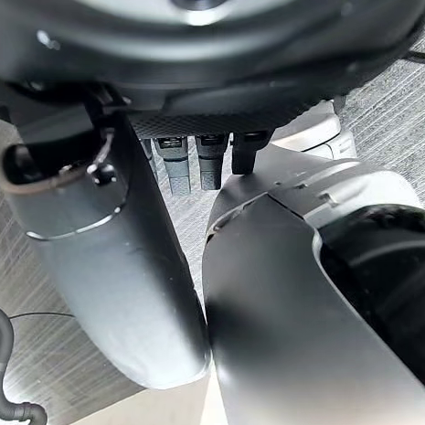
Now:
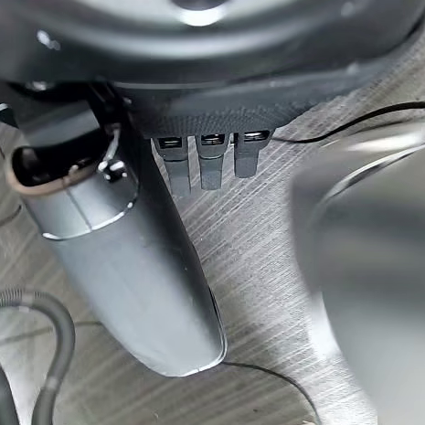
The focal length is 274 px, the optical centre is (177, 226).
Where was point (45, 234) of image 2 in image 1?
on the gripper
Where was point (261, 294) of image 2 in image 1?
hidden
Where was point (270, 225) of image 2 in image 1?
hidden
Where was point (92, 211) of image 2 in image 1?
moved
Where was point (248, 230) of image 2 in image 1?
hidden
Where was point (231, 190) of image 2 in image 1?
hidden
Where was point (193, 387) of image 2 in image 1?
hidden
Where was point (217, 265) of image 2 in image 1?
hidden
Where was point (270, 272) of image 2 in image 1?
hidden
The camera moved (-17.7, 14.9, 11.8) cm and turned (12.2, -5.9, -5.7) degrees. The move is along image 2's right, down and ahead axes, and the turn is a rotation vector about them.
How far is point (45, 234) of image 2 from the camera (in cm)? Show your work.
Same point in image 1: it moves with the camera, so can't triangulate
Depth ~ 6.3 cm
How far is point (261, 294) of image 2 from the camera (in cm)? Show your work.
Same point in image 1: hidden, so can't triangulate
Depth ~ 63.5 cm
